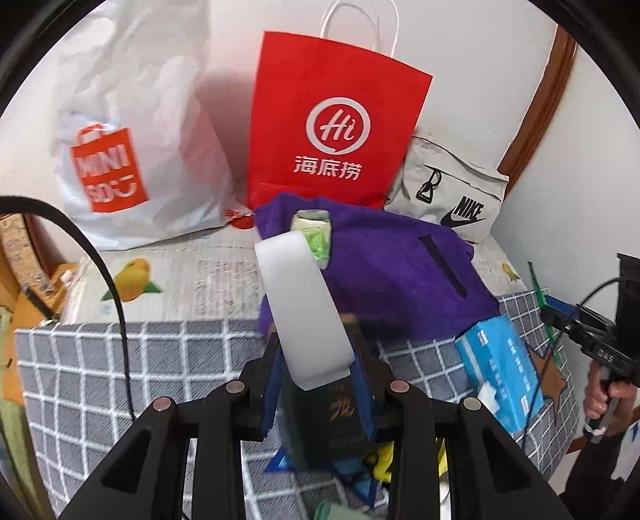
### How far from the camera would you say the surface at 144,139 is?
~156 millimetres

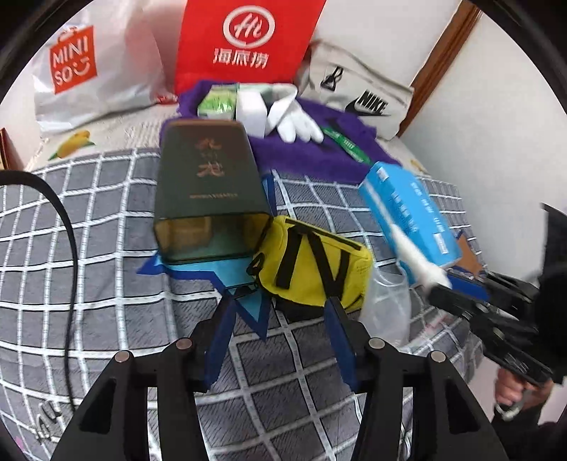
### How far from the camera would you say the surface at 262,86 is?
~259 millimetres

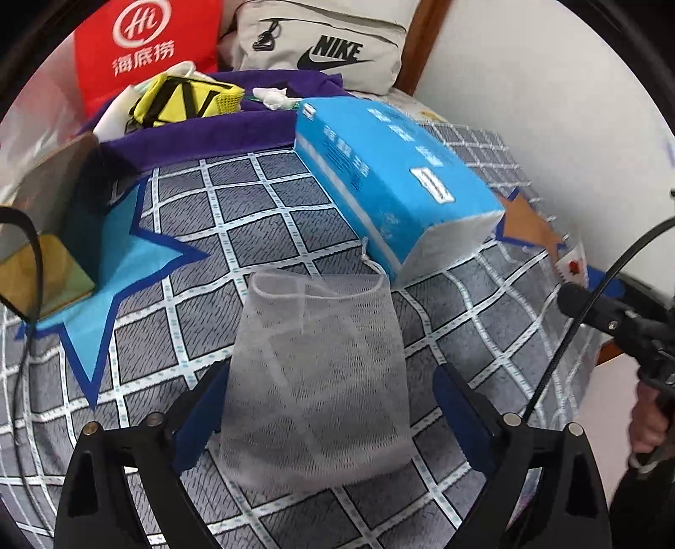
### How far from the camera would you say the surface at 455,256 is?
~157 millimetres

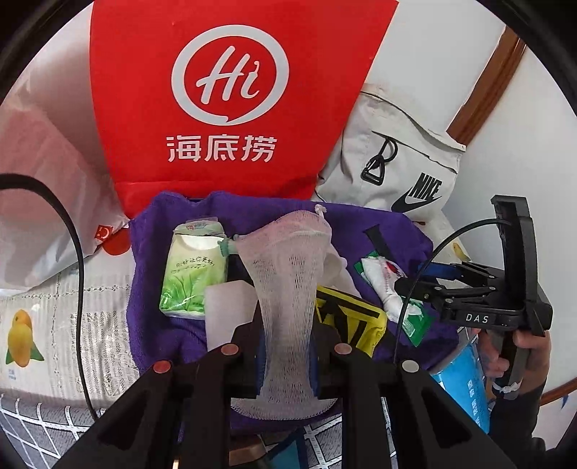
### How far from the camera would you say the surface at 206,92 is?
~124 millimetres

